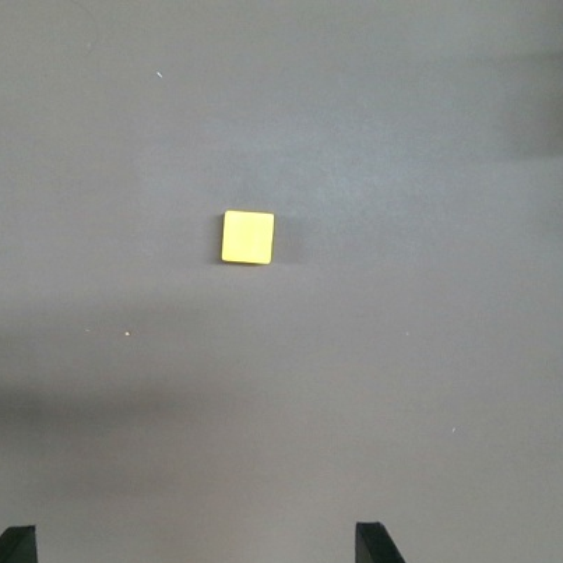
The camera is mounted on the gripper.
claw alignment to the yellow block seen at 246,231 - Right by 3 cm / up by 12 cm.
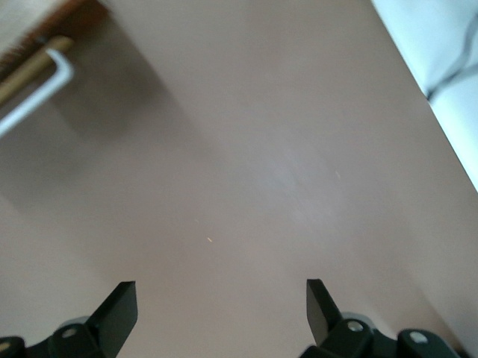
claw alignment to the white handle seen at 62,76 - Left by 20 cm / up by 16 cm.
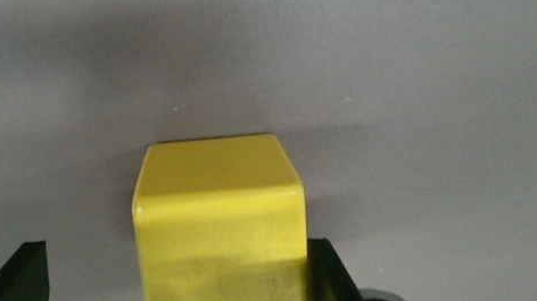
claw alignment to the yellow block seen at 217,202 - Right by 1 cm / up by 3 cm.
